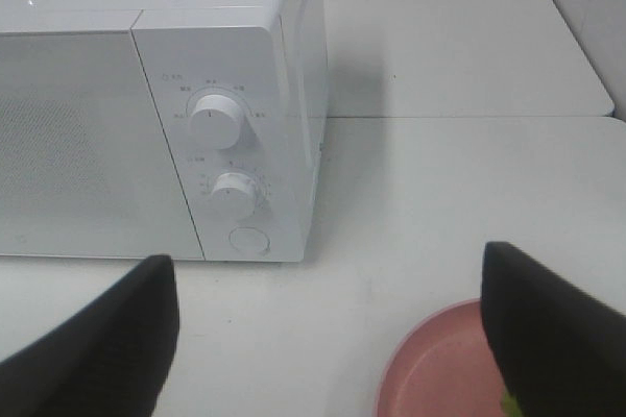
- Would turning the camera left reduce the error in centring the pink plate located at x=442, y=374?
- No.
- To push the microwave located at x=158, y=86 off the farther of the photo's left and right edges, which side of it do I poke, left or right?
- Left.
